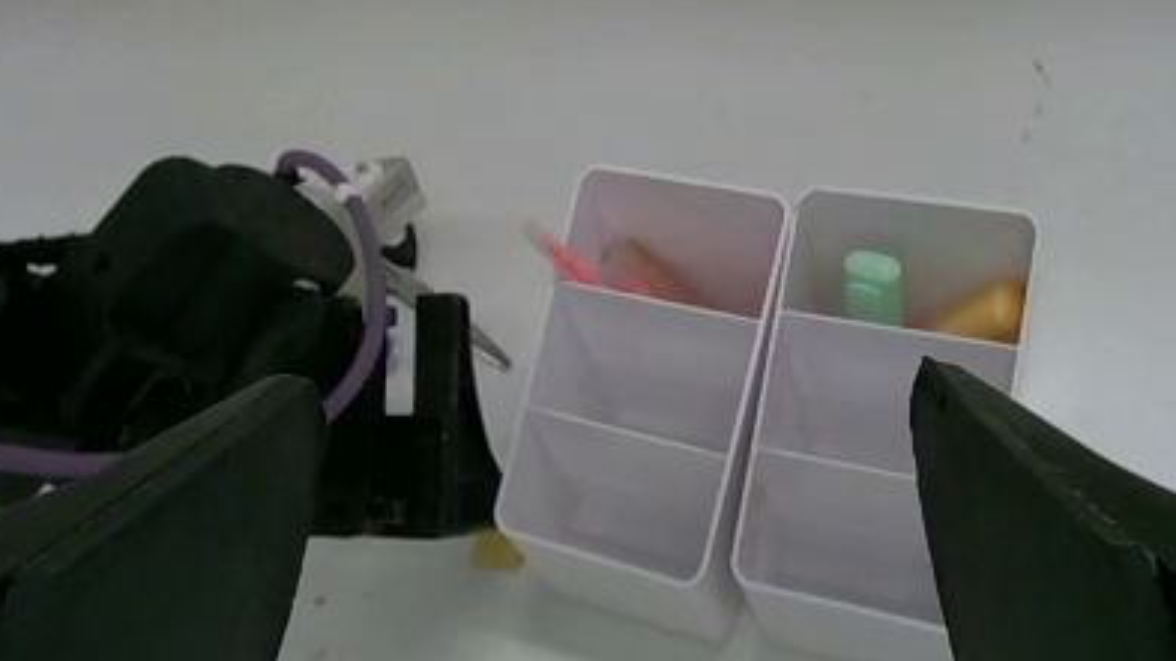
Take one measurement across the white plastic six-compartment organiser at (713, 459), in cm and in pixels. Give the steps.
Physical span: about 19.1 cm
Edge pixels: (716, 637), (812, 193)
Span in pixels = sqrt((812 - 716)^2 + (637 - 193)^2) = 454 px
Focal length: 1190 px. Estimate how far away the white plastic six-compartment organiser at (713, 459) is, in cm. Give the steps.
Depth = focal length * physical span / span in pixels = 1190 * 19.1 / 454 = 50.1 cm
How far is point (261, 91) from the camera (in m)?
0.808
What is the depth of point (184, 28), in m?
0.872
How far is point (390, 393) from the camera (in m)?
0.494
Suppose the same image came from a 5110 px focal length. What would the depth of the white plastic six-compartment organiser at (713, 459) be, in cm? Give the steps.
Depth = focal length * physical span / span in pixels = 5110 * 19.1 / 454 = 215.0 cm
